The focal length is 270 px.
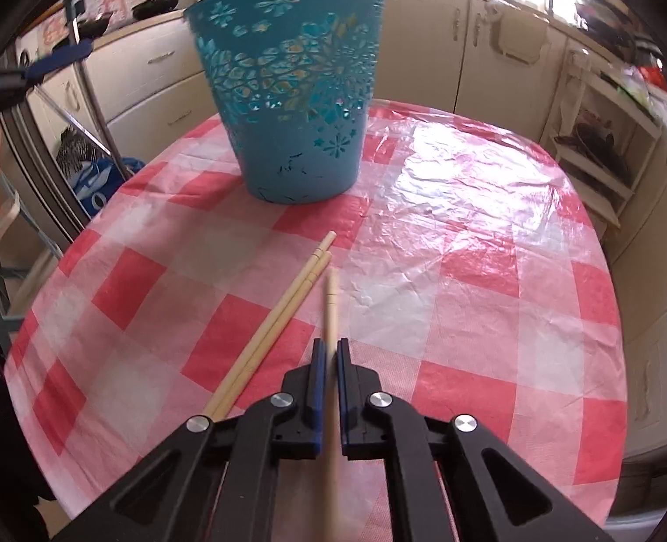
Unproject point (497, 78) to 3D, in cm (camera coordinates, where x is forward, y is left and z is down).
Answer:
(65.4, -59.5, -70.9)

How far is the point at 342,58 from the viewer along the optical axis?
116mm

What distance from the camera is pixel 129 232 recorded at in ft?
0.614

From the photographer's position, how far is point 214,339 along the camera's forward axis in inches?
5.21

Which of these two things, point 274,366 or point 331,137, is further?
point 331,137

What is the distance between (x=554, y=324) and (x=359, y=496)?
150mm

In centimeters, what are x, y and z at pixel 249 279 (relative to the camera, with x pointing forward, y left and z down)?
(15.6, 5.0, 0.5)

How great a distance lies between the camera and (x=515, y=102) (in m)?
0.684

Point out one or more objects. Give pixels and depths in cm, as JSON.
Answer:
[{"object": "teal holder", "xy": [292, 119], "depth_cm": 14.0}, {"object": "single chopstick", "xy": [330, 304], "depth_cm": 14.5}, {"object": "tabletop", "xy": [482, 295], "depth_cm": 14.4}]

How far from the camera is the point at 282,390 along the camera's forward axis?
0.086 meters

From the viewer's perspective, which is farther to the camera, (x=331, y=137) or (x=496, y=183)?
(x=496, y=183)

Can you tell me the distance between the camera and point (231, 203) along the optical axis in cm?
20.1

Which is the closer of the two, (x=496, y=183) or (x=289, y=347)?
(x=289, y=347)

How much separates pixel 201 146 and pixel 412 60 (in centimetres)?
94.9

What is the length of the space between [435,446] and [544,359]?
10.5 centimetres

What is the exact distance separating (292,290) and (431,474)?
0.390 ft

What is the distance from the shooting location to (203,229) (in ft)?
0.602

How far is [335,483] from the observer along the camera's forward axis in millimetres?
89
